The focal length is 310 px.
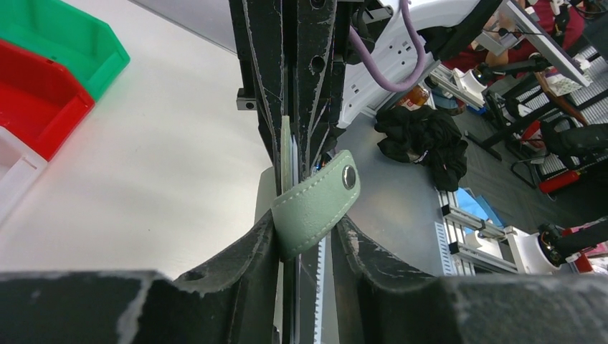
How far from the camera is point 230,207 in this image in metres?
0.54

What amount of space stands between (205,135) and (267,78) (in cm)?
45.0

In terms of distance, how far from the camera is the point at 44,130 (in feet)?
1.34

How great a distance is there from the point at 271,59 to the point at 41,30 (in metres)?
0.57

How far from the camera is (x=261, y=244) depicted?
3.83 inches

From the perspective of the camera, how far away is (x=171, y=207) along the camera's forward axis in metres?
0.49

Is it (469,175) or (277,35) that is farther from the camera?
(469,175)

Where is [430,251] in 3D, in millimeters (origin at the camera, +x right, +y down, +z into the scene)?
(297, 193, 755)

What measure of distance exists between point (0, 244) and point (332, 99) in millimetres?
430

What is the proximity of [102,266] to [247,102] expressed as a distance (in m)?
0.34

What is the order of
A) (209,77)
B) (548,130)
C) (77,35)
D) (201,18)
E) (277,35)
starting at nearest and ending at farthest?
(277,35)
(77,35)
(209,77)
(201,18)
(548,130)

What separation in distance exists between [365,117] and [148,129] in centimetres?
58.3

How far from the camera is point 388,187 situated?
79.7cm

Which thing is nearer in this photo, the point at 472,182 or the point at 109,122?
the point at 109,122

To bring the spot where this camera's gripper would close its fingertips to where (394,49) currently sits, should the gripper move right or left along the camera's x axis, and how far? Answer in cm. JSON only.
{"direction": "right", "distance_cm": 13.8}

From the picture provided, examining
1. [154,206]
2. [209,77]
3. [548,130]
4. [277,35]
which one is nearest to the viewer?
[277,35]

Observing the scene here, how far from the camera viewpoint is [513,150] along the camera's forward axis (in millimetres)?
3909

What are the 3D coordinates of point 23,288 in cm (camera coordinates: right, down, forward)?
(-3.1, 1.2, 3.3)

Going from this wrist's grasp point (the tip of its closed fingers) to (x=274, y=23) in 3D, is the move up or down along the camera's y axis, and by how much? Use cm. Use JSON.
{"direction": "up", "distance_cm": 10.0}

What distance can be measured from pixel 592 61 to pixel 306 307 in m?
4.76

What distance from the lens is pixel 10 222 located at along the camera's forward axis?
378 millimetres

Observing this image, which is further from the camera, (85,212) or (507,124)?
(507,124)

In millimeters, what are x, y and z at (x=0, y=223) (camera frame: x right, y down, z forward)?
(-374, 62, 373)

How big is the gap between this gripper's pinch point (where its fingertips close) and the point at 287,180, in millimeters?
17

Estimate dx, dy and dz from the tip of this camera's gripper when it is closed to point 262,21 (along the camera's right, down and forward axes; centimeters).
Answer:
(-2.4, -10.1, 1.9)

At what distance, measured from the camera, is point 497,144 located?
12.369 feet

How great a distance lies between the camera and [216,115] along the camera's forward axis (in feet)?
2.07
